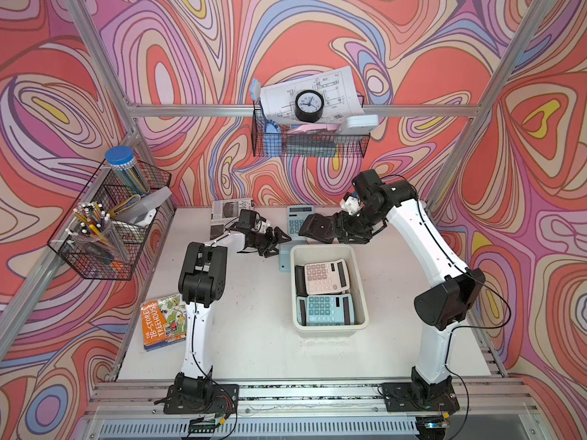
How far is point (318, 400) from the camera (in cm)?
75.7
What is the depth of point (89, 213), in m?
0.62
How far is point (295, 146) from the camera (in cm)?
82.3
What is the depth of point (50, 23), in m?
0.63
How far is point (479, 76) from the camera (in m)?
0.84
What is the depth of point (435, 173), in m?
1.14
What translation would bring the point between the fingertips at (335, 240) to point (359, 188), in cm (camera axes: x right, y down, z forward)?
3.9, -13.7, -13.3
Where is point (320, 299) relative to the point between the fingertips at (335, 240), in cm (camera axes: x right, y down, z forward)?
-3.8, 19.4, 5.9
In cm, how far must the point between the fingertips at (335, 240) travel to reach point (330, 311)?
22.6
